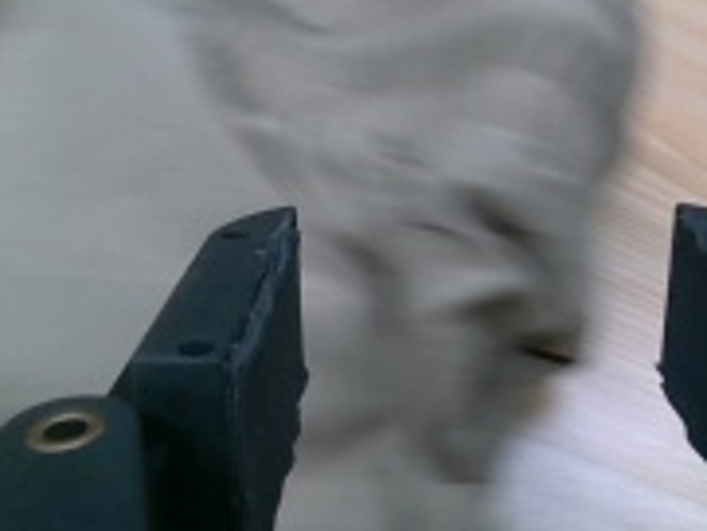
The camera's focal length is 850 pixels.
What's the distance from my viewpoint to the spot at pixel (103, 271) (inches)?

8.0 inches

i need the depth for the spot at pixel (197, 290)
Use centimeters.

8.4 centimeters

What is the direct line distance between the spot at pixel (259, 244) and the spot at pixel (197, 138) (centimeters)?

13.6 centimeters

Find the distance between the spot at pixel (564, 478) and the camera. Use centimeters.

18.0 centimeters

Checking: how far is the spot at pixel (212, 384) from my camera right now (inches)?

2.8 inches

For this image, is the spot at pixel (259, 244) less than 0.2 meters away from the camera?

Yes

